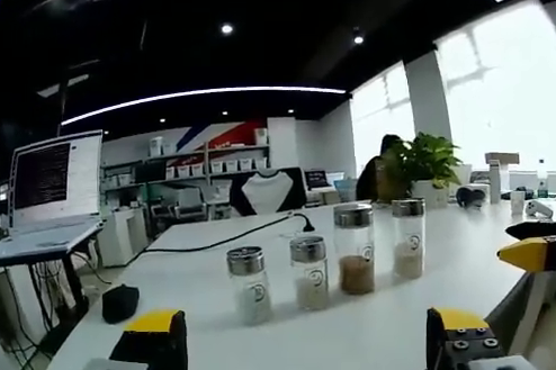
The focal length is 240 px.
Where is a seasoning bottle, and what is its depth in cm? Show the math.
Pixel: (351, 218)
Edge pixels: (352, 203), (357, 293)
Size in pixels = sqrt((357 - 352)**2 + (293 - 203)**2) = 90 px
Real size ~ 12.6 cm
Depth = focal length * real size / size in pixels = 240 * 12.6 / 90 = 33.6 cm
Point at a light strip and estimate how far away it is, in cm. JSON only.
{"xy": [229, 89], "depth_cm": 339.9}
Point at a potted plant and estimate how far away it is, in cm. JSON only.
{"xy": [427, 160], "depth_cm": 98.6}
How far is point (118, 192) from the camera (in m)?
4.033
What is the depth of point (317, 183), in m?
3.655
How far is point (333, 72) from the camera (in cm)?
374.7
